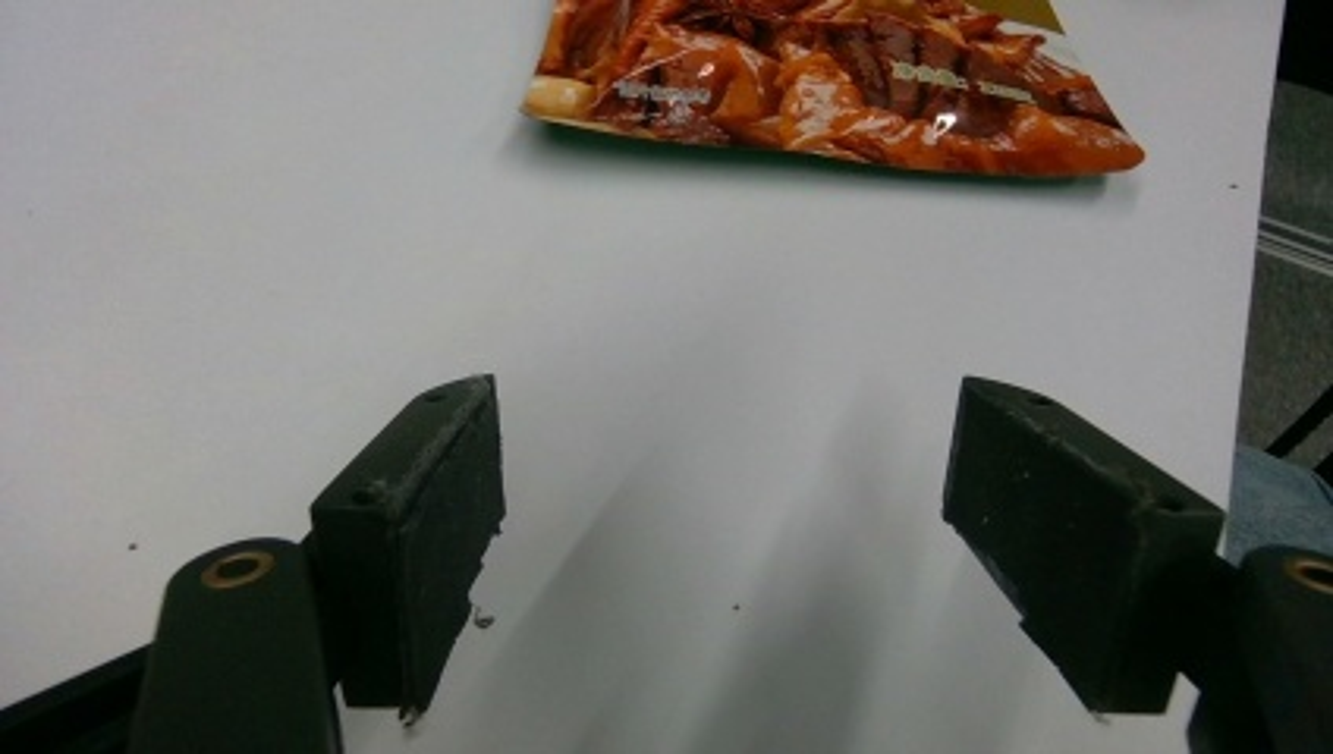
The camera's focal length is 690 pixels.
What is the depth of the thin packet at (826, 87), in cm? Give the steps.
Actual span ≈ 16.4 cm
Edges: (529, 87), (1095, 87)
Span in pixels = 1095 − 529 = 566 px
Depth = focal length × actual span ÷ span in pixels = 690 × 16.4 ÷ 566 = 20.0 cm
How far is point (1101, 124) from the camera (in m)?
0.187
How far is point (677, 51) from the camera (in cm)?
19.0
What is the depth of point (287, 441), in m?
0.137
